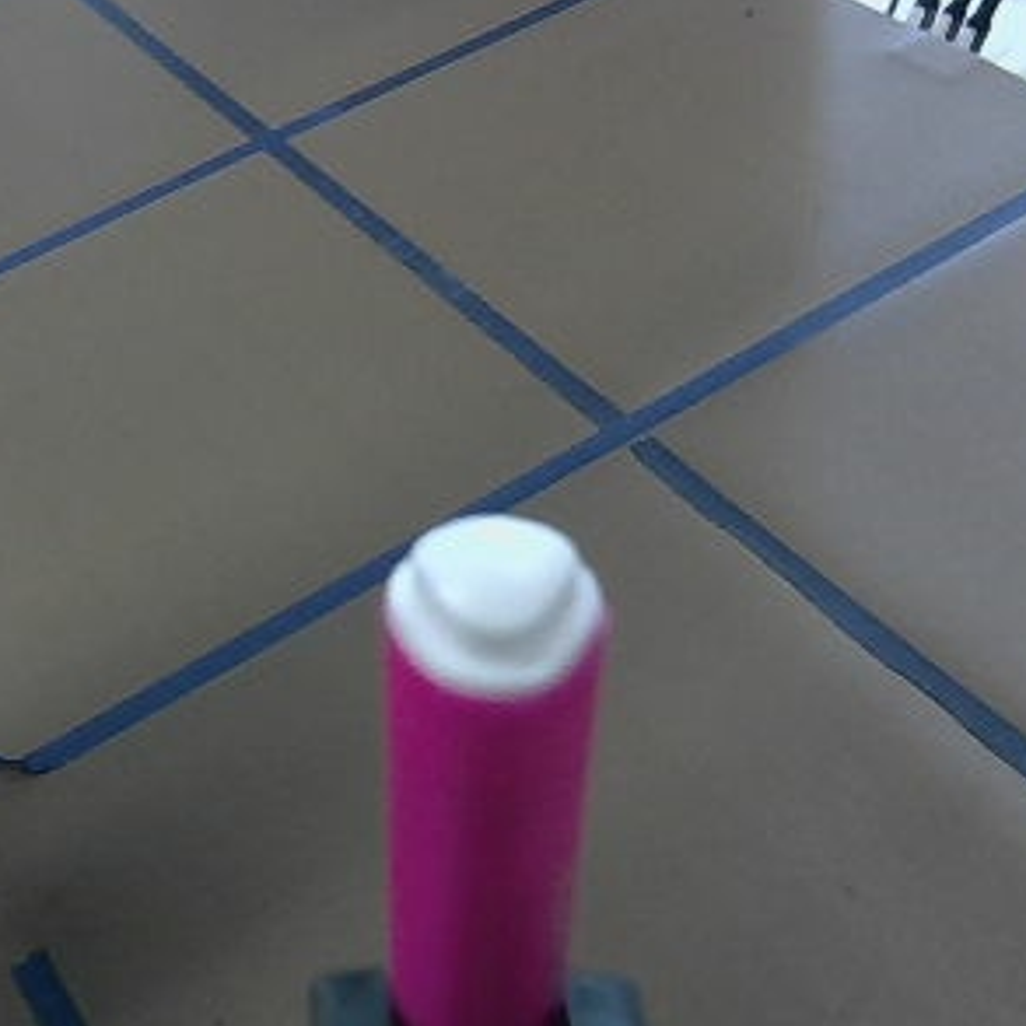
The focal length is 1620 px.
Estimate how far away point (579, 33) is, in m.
0.69
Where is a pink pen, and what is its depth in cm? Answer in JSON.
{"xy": [498, 625], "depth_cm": 10.6}
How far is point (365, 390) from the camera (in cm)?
54.2
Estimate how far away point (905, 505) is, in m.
0.47
